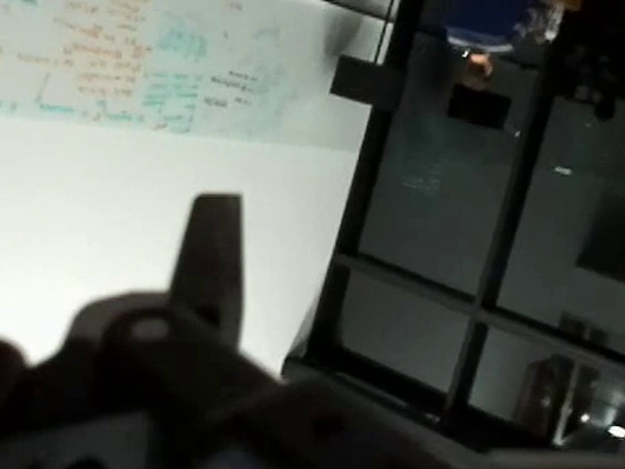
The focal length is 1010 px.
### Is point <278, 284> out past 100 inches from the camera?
yes

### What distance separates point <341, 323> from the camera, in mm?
About 6435 millimetres.

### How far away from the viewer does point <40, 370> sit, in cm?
It's 11.6 centimetres away.

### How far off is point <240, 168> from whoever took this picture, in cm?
About 540.6 centimetres from the camera.

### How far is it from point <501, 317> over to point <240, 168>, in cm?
They're about 176.3 centimetres apart.

